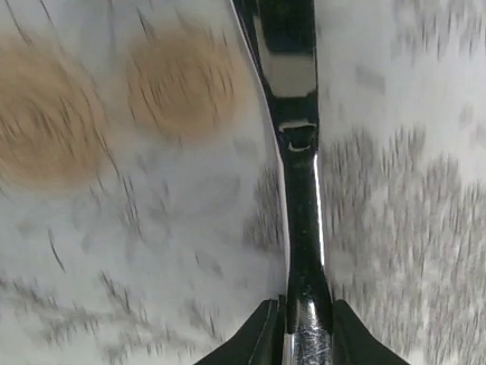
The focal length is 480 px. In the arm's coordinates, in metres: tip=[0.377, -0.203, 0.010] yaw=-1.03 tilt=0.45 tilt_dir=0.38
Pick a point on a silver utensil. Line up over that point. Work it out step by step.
Silver utensil: at (297, 171)
Going straight down, the gripper lands at: (305, 304)
Error right in the picture ≈ -0.003 m
Error up in the picture ≈ 0.042 m
Picture right, in the arm's axes = (cos(yaw), sin(yaw)) = (cos(-1.03), sin(-1.03)) = (0.515, -0.857)
Picture up, in the arm's axes = (-sin(yaw), cos(yaw)) = (0.857, 0.515)
Move = error right * picture right + error up * picture up = -0.003 * (0.515, -0.857) + 0.042 * (0.857, 0.515) = (0.034, 0.024) m
Target = tip + move = (0.377, -0.203) + (0.034, 0.024) = (0.411, -0.179) m
Length of the move = sqrt(0.034^2 + 0.024^2) = 0.042 m
Lined up already (within 0.02 m)? 0.042 >= 0.02, so no
